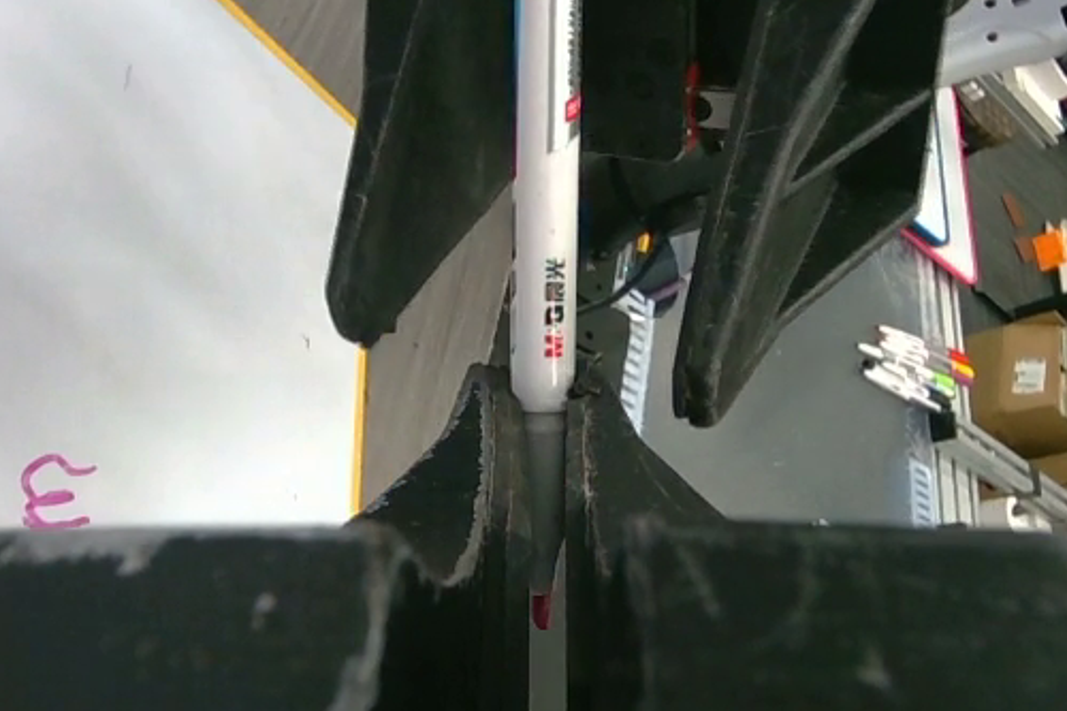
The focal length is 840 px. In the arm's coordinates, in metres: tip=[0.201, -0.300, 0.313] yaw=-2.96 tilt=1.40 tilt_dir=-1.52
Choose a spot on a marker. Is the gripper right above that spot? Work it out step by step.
Marker: pixel (543, 302)
Where the gripper would land: (542, 378)
Error right in the picture ~ -0.016 m
Error up in the picture ~ 0.002 m
Picture right, in the arm's axes = (cos(yaw), sin(yaw)) = (cos(-2.96), sin(-2.96)) = (-0.984, -0.181)
Picture up, in the arm's axes = (-sin(yaw), cos(yaw)) = (0.181, -0.984)
Move = error right * picture right + error up * picture up = -0.016 * (-0.984, -0.181) + 0.002 * (0.181, -0.984) = (0.016, 0.001) m
Target = tip + move = (0.201, -0.300) + (0.016, 0.001) = (0.217, -0.299) m
Distance to move = sqrt(0.016**2 + 0.001**2) = 0.016 m
Lined up (within 0.02 m)? 0.016 < 0.02, so yes
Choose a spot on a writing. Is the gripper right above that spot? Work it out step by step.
Writing: pixel (39, 500)
Where the gripper would land: (542, 378)
Error right in the picture ~ -0.055 m
Error up in the picture ~ 0.003 m
Picture right, in the arm's axes = (cos(yaw), sin(yaw)) = (cos(-2.96), sin(-2.96)) = (-0.984, -0.181)
Picture up, in the arm's axes = (-sin(yaw), cos(yaw)) = (0.181, -0.984)
Move = error right * picture right + error up * picture up = -0.055 * (-0.984, -0.181) + 0.003 * (0.181, -0.984) = (0.055, 0.007) m
Target = tip + move = (0.201, -0.300) + (0.055, 0.007) = (0.256, -0.293) m
Distance to move = sqrt(0.055**2 + 0.007**2) = 0.055 m
Lined up (within 0.02 m)? 0.055 >= 0.02, so no
